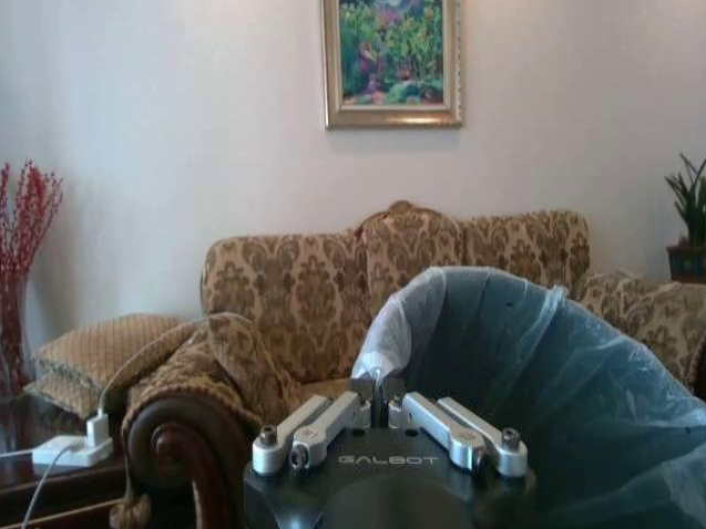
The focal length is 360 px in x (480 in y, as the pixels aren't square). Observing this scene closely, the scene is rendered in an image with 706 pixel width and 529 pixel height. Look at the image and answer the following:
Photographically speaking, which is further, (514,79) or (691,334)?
(514,79)

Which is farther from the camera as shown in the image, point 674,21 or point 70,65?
point 674,21

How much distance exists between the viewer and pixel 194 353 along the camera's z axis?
1205 millimetres

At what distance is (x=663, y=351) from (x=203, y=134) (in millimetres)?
2194

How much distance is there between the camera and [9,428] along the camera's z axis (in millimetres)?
1308

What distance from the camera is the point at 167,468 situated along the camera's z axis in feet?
3.20

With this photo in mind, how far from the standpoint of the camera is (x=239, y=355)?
1.13m

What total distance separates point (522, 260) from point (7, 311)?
2356 mm

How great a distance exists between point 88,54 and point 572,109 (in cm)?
274.0

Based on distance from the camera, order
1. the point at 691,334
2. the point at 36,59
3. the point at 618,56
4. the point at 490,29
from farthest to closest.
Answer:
1. the point at 618,56
2. the point at 490,29
3. the point at 36,59
4. the point at 691,334

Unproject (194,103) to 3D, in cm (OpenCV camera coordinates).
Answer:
(-79.6, -60.8, 180.8)

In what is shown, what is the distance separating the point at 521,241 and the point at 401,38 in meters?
1.06

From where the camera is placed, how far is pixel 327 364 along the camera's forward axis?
160.4cm

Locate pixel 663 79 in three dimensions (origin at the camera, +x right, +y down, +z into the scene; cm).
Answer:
(216.3, -97.0, 246.0)

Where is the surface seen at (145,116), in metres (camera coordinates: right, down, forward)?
(-1.017, -0.544, 1.766)

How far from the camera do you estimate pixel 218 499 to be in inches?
39.33

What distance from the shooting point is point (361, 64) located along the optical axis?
196.2cm

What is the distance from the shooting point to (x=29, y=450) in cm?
106.4

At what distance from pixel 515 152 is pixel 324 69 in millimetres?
1234

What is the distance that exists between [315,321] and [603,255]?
203.2 cm

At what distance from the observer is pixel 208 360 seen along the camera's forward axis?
3.854 ft

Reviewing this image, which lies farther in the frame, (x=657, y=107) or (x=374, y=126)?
(x=657, y=107)

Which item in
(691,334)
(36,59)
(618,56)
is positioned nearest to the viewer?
(691,334)
